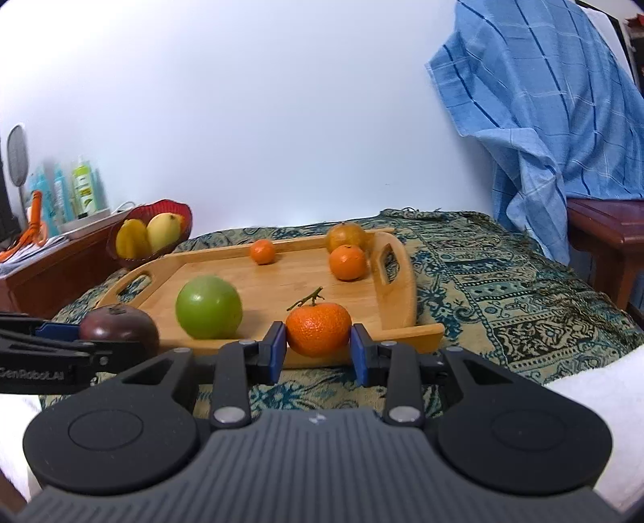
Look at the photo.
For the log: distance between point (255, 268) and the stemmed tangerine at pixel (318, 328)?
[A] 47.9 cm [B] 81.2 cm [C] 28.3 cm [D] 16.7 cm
[C] 28.3 cm
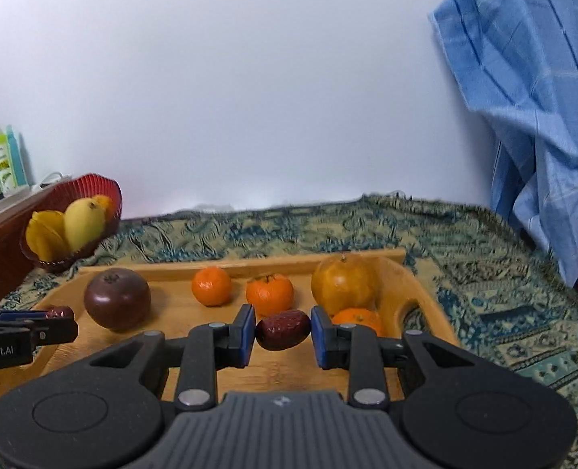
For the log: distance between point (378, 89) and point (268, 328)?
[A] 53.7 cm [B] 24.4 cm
[A] 53.7 cm
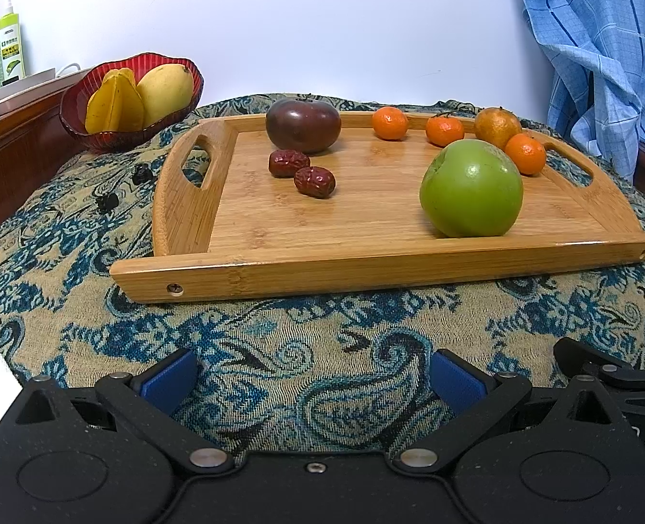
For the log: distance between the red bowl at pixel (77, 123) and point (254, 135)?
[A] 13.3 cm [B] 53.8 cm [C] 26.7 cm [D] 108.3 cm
[C] 26.7 cm
